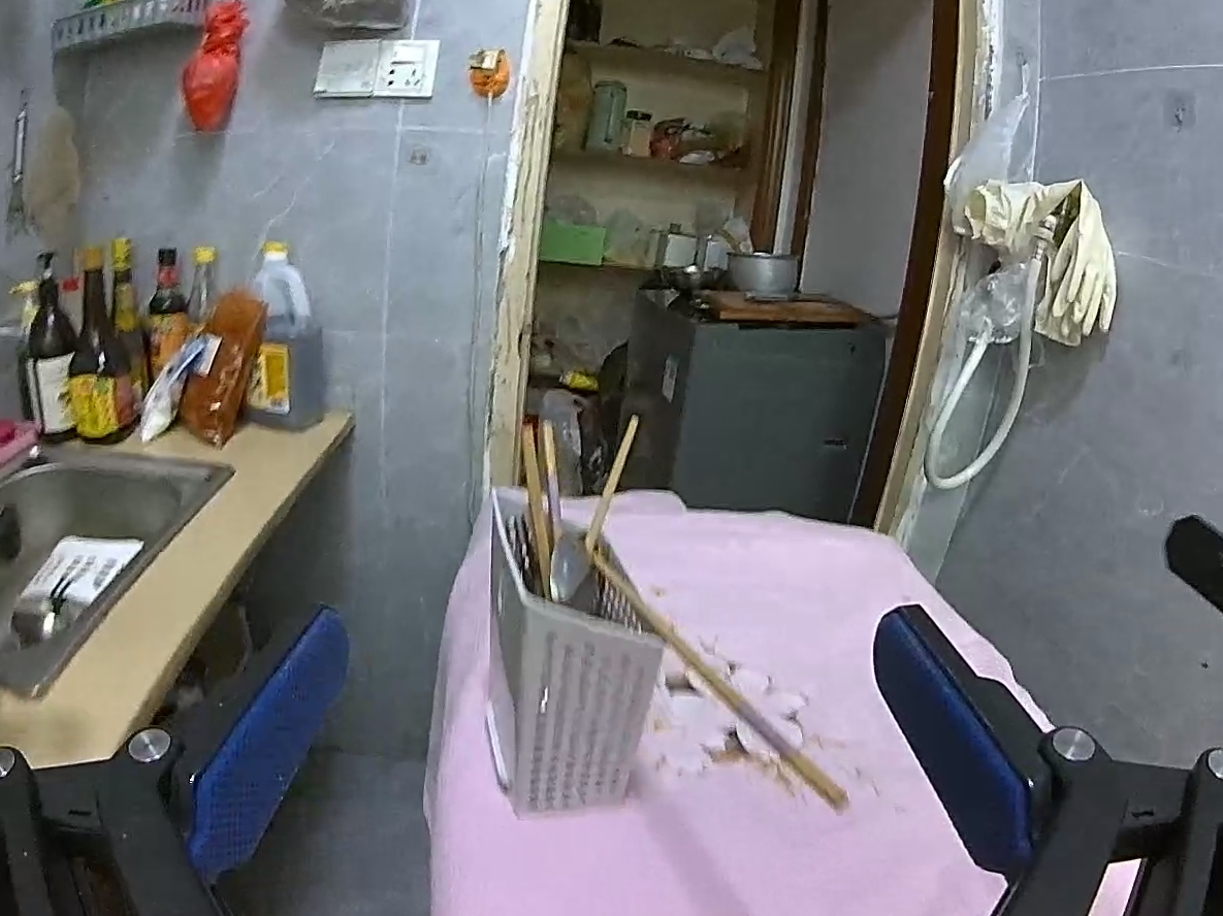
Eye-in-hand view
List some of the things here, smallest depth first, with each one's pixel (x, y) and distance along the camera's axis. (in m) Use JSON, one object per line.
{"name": "white plastic basket", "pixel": [571, 690], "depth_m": 0.289}
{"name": "metal spoon", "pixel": [570, 569], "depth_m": 0.365}
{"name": "white rubber glove", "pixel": [1079, 297], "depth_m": 0.690}
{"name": "brown food packet", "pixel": [215, 391], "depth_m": 0.710}
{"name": "clear plastic jug", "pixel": [287, 389], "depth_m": 0.766}
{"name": "gray refrigerator", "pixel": [733, 416], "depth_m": 1.352}

